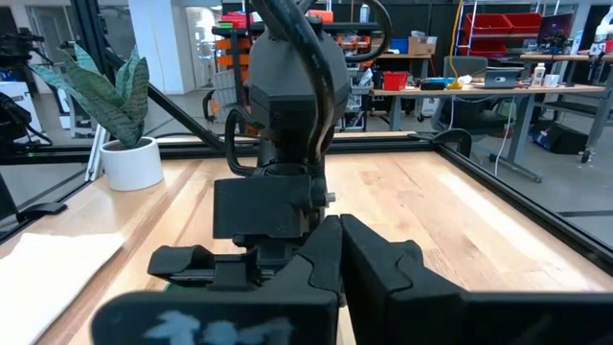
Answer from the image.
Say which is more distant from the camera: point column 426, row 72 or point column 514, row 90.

Point column 426, row 72.

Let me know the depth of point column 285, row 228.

Roughly 0.17 m.

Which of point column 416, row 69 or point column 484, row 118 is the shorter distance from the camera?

Point column 484, row 118.

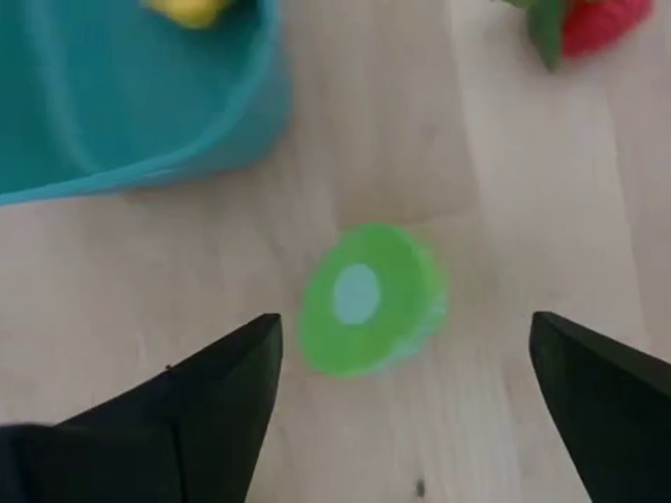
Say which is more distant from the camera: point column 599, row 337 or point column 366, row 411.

Point column 366, row 411.

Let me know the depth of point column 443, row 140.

Roughly 0.15 m.

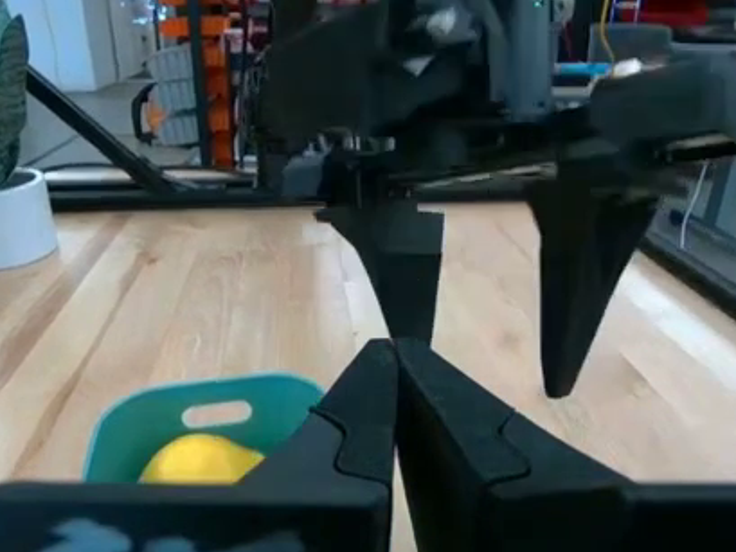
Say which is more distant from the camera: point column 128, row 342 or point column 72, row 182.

Point column 72, row 182.

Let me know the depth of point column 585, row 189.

Roughly 0.17 m.

